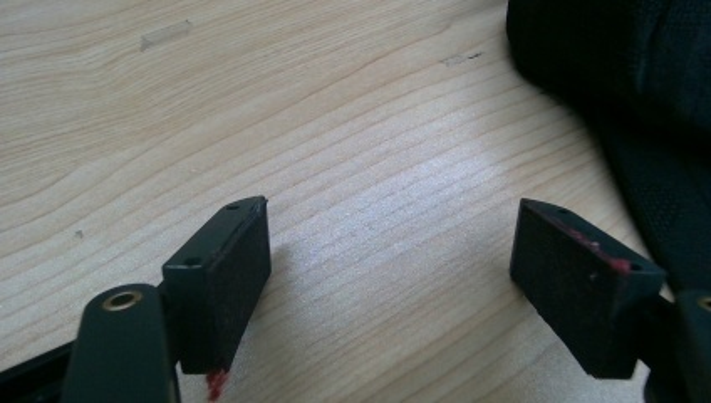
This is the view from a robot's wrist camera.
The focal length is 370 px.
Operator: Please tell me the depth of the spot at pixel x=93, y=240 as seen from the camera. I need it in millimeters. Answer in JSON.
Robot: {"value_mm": 134}
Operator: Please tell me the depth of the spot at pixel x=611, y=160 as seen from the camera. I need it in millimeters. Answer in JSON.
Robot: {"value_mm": 155}
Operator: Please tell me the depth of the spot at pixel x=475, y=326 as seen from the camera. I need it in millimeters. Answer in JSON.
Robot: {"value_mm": 124}
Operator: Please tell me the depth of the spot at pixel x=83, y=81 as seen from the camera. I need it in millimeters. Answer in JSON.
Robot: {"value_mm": 182}
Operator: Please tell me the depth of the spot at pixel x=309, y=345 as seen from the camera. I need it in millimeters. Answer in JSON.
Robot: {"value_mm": 120}
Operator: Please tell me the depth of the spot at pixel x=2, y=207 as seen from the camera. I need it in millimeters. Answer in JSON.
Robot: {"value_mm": 139}
